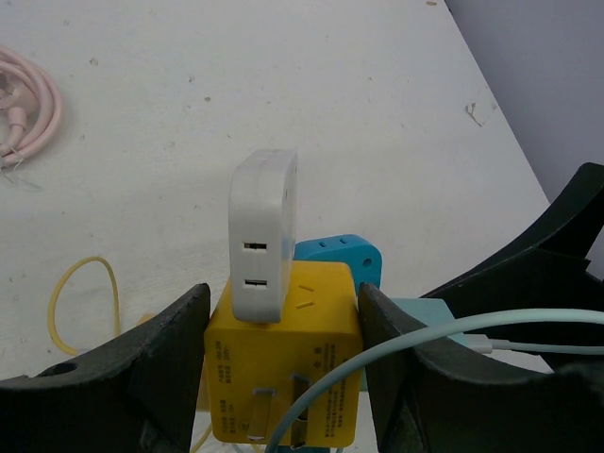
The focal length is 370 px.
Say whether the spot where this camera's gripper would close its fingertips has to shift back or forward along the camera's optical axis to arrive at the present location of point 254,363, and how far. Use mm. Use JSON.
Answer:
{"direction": "back", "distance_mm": 23}

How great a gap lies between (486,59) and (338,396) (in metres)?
0.783

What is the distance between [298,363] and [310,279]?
40 mm

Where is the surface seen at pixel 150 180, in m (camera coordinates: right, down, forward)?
(-0.143, -0.044, 0.332)

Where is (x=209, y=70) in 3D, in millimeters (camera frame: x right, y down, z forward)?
(-108, -175, 402)

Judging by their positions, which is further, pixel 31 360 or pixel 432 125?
pixel 432 125

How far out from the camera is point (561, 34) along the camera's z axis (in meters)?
0.614

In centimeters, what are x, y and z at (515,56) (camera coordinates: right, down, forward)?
(38.5, -32.2, 67.5)

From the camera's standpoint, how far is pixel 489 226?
530 mm

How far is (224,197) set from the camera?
35.9 cm

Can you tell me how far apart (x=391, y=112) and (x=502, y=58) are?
1.145ft

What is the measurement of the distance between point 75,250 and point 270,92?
26.6cm

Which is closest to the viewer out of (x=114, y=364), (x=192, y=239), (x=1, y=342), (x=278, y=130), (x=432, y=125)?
(x=114, y=364)

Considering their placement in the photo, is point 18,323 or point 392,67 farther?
point 392,67

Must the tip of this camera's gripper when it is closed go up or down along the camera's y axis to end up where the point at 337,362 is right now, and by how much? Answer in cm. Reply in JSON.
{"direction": "down", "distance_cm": 2.1}

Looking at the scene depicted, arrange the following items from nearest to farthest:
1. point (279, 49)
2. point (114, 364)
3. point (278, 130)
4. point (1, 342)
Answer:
point (114, 364)
point (1, 342)
point (278, 130)
point (279, 49)

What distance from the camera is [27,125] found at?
0.288 meters

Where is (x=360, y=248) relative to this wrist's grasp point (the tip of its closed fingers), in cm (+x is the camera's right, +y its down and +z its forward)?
(3.6, -1.4, 5.2)

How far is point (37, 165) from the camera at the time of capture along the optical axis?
29.5 cm

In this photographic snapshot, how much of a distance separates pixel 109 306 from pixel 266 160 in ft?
0.755

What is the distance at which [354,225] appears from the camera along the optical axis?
0.420m

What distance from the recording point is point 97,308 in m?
0.281

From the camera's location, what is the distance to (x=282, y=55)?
1.503 feet

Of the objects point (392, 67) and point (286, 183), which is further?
point (392, 67)

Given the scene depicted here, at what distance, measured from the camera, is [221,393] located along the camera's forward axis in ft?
0.421

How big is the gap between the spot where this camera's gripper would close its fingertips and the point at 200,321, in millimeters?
37

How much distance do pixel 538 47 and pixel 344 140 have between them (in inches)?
17.99
